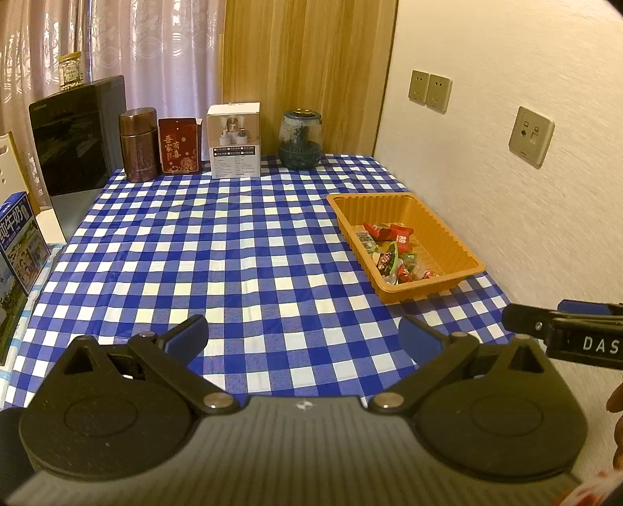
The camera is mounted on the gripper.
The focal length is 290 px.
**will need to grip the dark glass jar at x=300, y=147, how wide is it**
12.1 centimetres

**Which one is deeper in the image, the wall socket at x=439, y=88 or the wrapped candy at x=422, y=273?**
The wall socket

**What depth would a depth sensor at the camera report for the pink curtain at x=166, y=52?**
123.2 centimetres

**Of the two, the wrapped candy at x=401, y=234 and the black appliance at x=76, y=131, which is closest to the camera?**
The wrapped candy

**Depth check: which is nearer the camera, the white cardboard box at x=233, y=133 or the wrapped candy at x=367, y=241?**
The wrapped candy

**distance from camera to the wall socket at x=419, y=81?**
65.5 centimetres

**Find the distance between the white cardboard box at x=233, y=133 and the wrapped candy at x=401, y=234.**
47.2 centimetres

